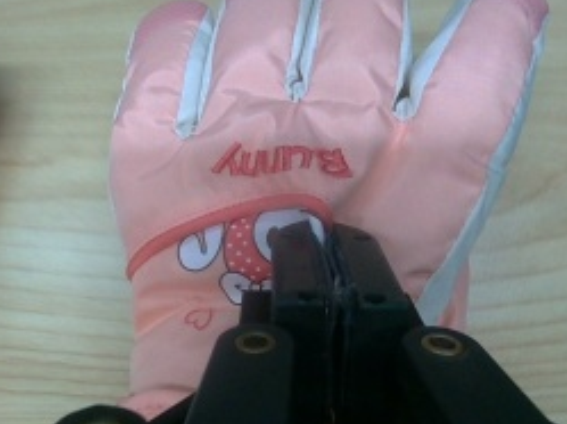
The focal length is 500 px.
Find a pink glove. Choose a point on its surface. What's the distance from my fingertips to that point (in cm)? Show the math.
Where the fingertips would meet: at (308, 281), depth ≈ 11.2 cm
Pink glove: at (285, 124), depth ≈ 12.9 cm
Ahead = object depth - fingertip depth = 12.9 - 11.2 = 1.7 cm
Right of the fingertips ≈ -0.5 cm
Down from the fingertips ≈ -4.0 cm
Distance = √(ahead² + right² + down²) = √(1.7² + (-0.5)² + (-4.0)²) = 4.4 cm
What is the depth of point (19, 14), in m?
0.216
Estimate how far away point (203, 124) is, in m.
0.134
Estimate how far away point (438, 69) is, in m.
0.136
